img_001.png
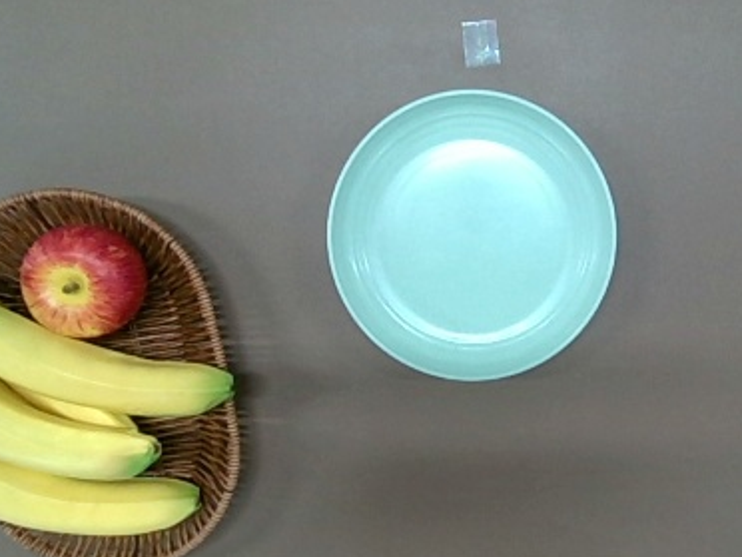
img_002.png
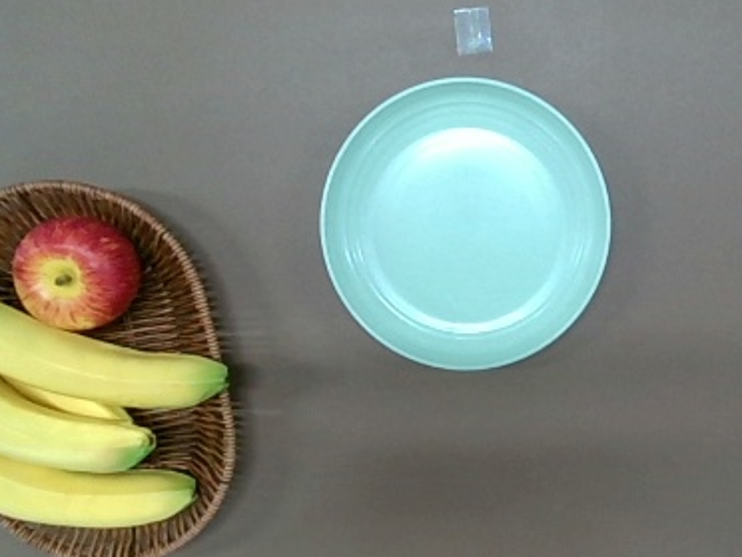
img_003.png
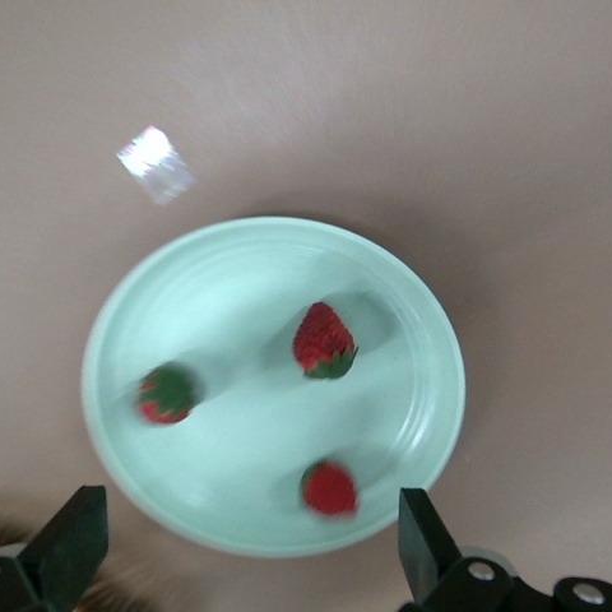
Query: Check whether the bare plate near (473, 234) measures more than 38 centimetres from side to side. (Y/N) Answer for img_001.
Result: N
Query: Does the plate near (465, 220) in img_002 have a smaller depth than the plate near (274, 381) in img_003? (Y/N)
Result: N
